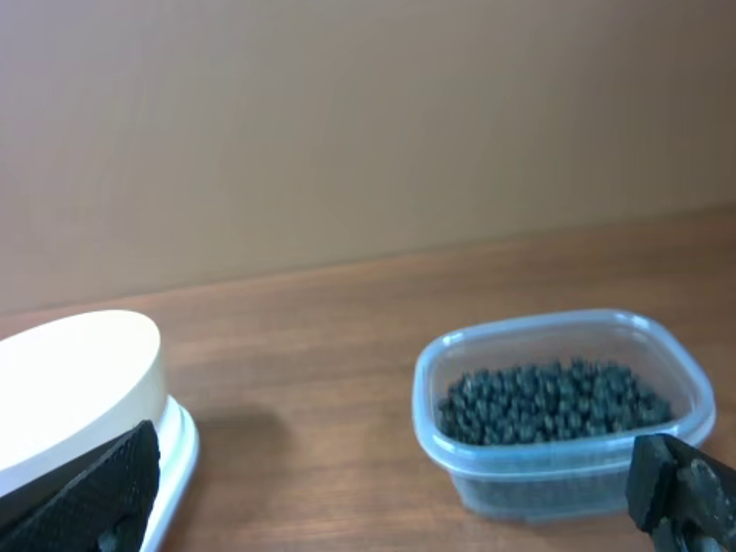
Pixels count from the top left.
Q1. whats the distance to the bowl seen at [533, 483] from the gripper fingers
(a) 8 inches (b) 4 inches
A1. (a)

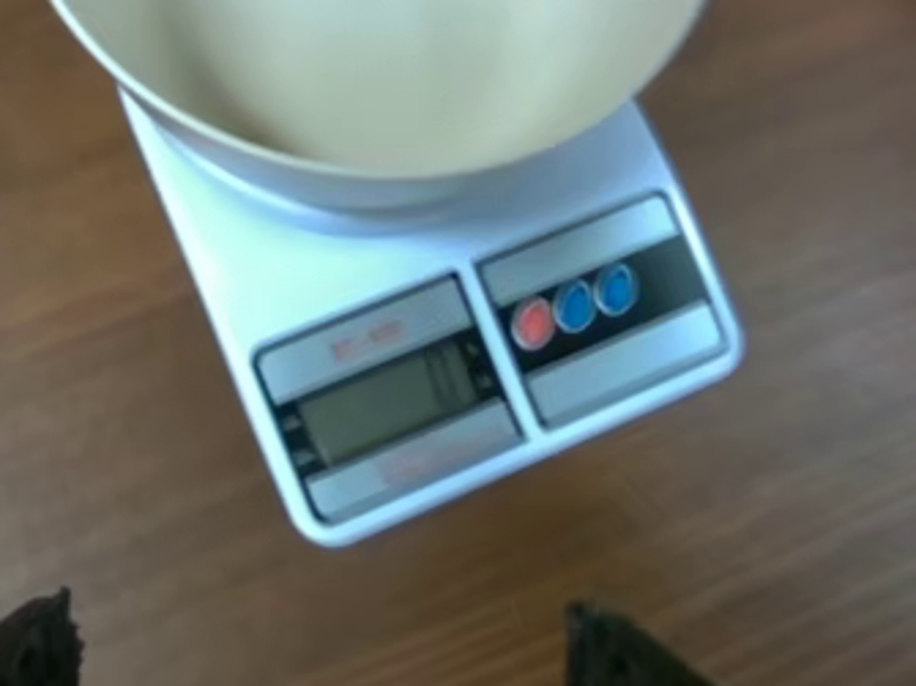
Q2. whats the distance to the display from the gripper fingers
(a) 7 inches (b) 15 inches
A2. (a)

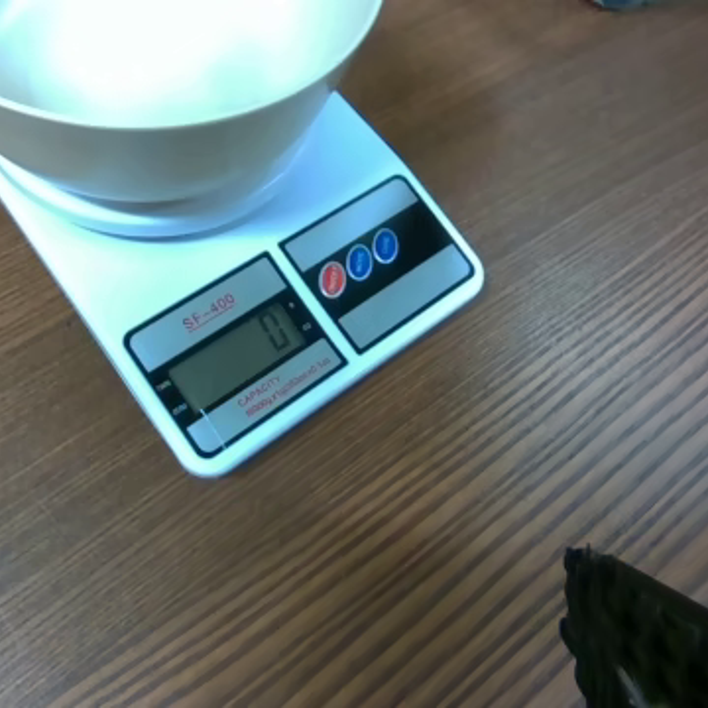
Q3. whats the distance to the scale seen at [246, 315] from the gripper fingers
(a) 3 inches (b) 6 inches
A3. (b)

